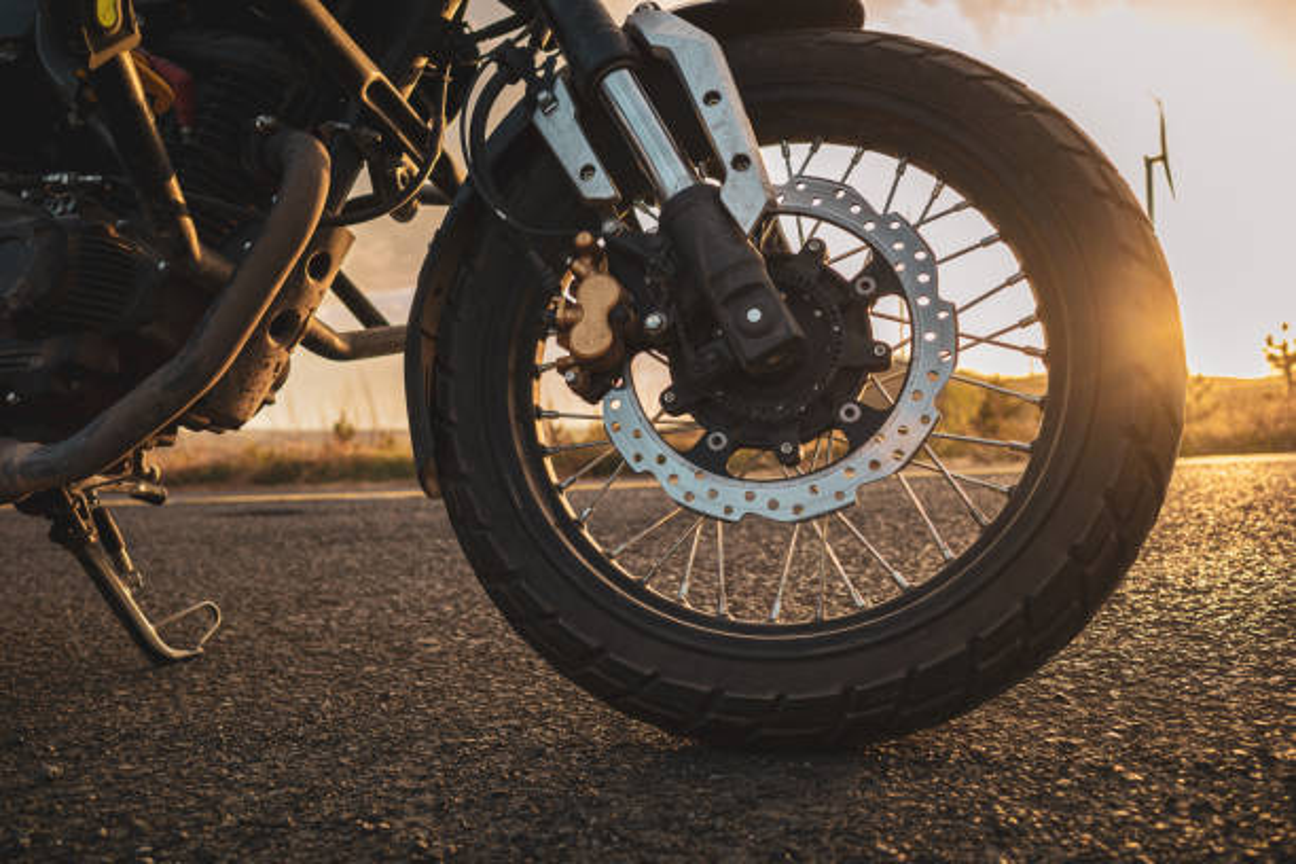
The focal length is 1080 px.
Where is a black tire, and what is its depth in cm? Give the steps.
Position in the image: (985, 579)
Opposite edges: (541, 649), (1144, 223)
Size in pixels = √((1144 − 541)² + (649 − 223)²) = 738 px
Real size ≈ 57.3 cm
Depth = focal length × real size ÷ size in pixels = 1080 × 57.3 ÷ 738 = 83.9 cm
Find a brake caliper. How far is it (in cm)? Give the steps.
Position in the image: (591, 322)
Opposite edges: (591, 236), (591, 401)
Size in pixels = 401 − 236 = 165 px
Real size ≈ 13.8 cm
Depth = focal length × real size ÷ size in pixels = 1080 × 13.8 ÷ 165 = 90.3 cm
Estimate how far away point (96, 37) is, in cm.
87.6
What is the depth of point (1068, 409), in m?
0.82
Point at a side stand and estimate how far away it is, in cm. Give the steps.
Position in the image: (117, 572)
Opposite edges: (49, 494), (189, 657)
Size in pixels = √((189 − 49)² + (657 − 494)²) = 215 px
Real size ≈ 23.6 cm
Depth = focal length × real size ÷ size in pixels = 1080 × 23.6 ÷ 215 = 118.5 cm
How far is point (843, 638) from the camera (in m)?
0.84
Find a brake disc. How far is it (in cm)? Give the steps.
Position in the image: (862, 458)
Opposite edges: (697, 509), (934, 259)
Size in pixels = √((934 − 697)² + (509 − 259)²) = 344 px
Real size ≈ 28.7 cm
Depth = focal length × real size ÷ size in pixels = 1080 × 28.7 ÷ 344 = 90.1 cm
